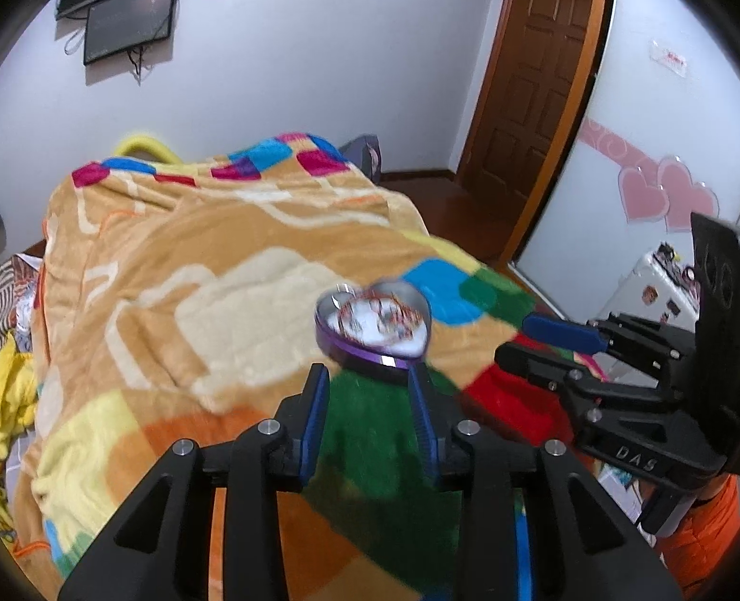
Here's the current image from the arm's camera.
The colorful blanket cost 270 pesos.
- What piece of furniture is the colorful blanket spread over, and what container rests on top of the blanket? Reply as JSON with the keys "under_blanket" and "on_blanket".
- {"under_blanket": "bed", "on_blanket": "heart-shaped tin"}
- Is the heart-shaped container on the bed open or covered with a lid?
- The heart-shaped container is open.
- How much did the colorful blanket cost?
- 270 pesos
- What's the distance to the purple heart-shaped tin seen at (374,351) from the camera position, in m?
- 0.213 m
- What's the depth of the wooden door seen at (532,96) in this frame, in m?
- 1.270 m
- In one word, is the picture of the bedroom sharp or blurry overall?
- Blurry
